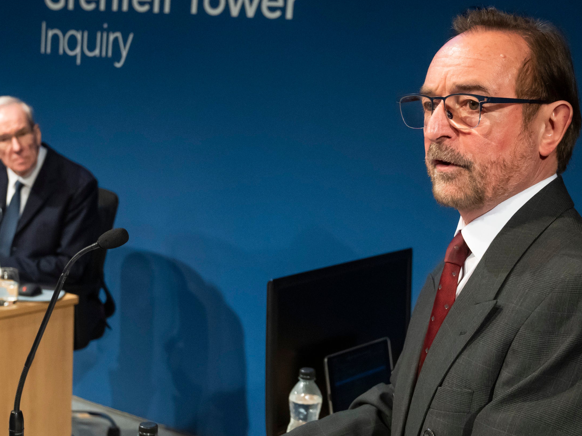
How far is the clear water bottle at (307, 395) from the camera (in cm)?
207.6
